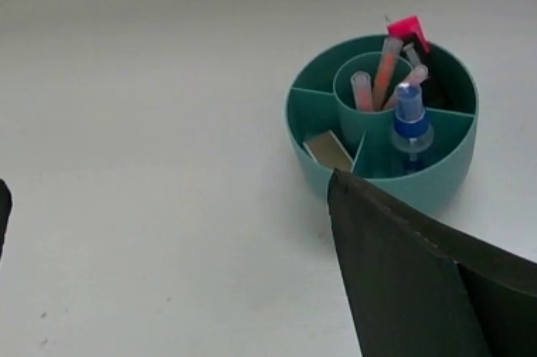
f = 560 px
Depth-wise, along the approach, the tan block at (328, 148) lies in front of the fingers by 0.20 m.
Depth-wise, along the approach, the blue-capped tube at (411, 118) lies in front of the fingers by 0.16 m.
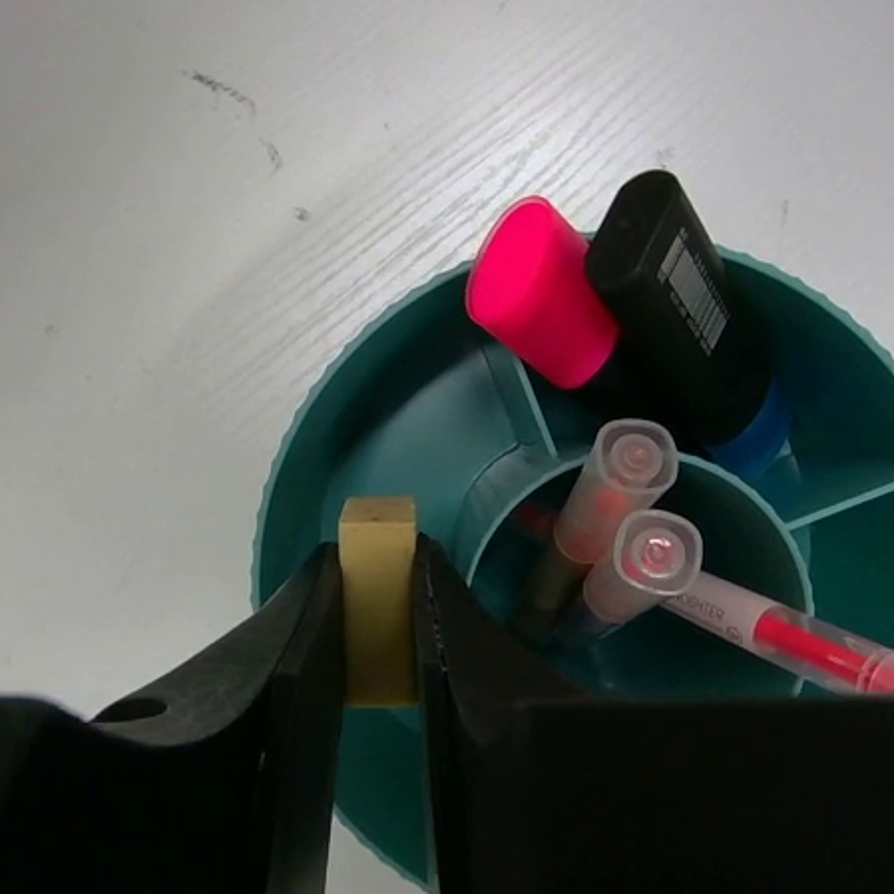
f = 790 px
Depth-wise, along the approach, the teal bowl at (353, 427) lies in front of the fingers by 0.06 m.
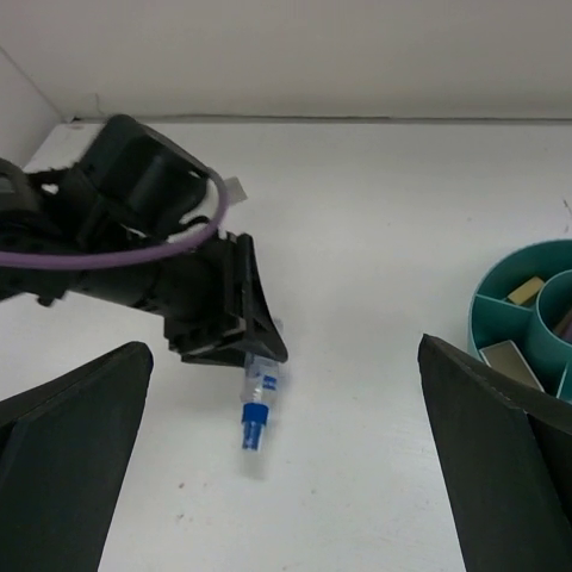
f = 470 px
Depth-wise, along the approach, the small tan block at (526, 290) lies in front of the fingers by 0.17 m.
